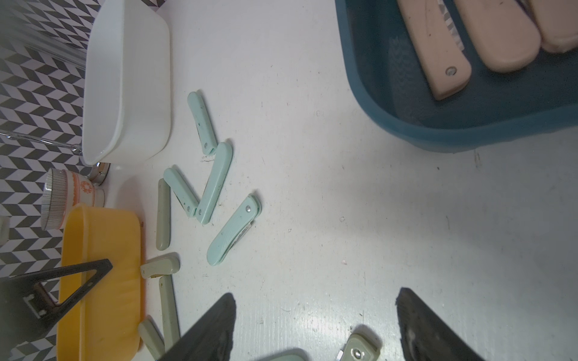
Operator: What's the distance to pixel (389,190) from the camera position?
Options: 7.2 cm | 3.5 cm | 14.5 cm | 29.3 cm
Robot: 14.5 cm
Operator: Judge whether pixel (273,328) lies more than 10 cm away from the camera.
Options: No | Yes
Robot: Yes
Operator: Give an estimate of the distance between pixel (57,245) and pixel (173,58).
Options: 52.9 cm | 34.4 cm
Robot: 52.9 cm
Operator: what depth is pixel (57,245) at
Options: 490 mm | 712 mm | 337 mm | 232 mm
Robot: 490 mm
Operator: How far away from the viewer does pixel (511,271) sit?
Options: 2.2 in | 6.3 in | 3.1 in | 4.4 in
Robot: 4.4 in
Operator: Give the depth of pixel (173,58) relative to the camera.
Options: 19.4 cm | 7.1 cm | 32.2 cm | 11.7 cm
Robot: 32.2 cm
